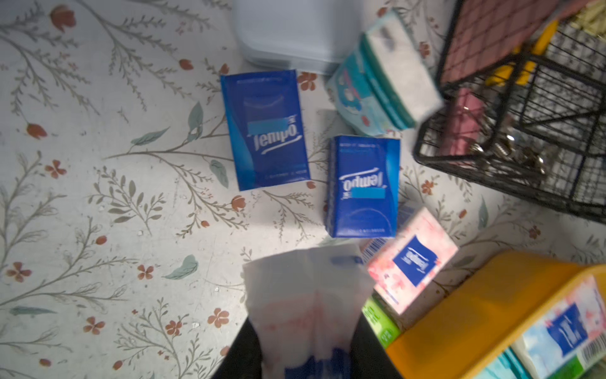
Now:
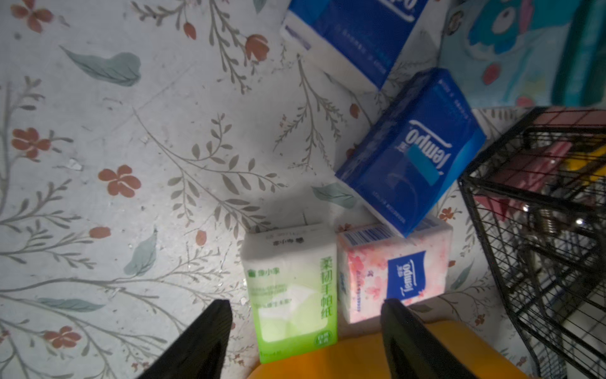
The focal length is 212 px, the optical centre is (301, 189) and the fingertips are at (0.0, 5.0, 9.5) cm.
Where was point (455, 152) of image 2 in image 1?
[383, 168]
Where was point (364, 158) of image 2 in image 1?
[331, 213]
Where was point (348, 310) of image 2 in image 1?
[392, 307]
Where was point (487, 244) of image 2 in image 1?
[482, 179]
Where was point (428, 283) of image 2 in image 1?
[437, 252]
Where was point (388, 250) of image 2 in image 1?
[387, 253]
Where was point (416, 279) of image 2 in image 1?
[424, 256]
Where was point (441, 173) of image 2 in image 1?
[384, 186]
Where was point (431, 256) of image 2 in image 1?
[423, 234]
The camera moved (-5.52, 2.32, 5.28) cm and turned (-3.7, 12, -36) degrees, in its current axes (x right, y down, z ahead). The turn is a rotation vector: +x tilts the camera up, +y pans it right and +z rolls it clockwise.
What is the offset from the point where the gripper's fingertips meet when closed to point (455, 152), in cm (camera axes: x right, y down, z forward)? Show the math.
In image 1: (383, 168)
Lens distortion: small
With the camera's turn undone = (383, 168) rotated by (3.7, -12, 36) degrees = (339, 193)
Parallax in x = 339 − 455 = -116 px
Pixels from centre = 339 − 301 = 38 px
Depth = (focal length × move right − pixels from centre × move ahead) / parallax = (212 × (-5.52) − 38 × 5.28) / (-116) = (-1170.24 − 200.64) / (-116) = -1370.88 / (-116) = 11.8 cm
Right of the camera ≈ 8.5 cm
Down from the camera ≈ -1.9 cm
Offset = (right, down, depth) − fingertips = (8.5, -1.9, 11.8) − (0.0, 5.0, 9.5) = (8.5, -6.9, 2.3) cm
Between the fingers? no
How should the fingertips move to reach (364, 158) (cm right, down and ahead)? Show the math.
In image 1: (331, 213)
Lens distortion: small
With the camera's turn undone = (331, 213) rotated by (3.7, -12, 36) degrees = (274, 199)
Parallax in x = 274 − 364 = -90 px
Pixels from centre = 274 − 301 = -27 px
Depth = (focal length × move right − pixels from centre × move ahead) / parallax = (212 × (-5.52) − (-27) × 5.28) / (-90) = (-1170.24 − (-142.56)) / (-90) = -1027.68 / (-90) = 11.4 cm
Right of the camera ≈ 3.4 cm
Down from the camera ≈ -1.5 cm
Offset = (right, down, depth) − fingertips = (3.4, -1.5, 11.4) − (0.0, 5.0, 9.5) = (3.4, -6.5, 1.9) cm
Between the fingers? no
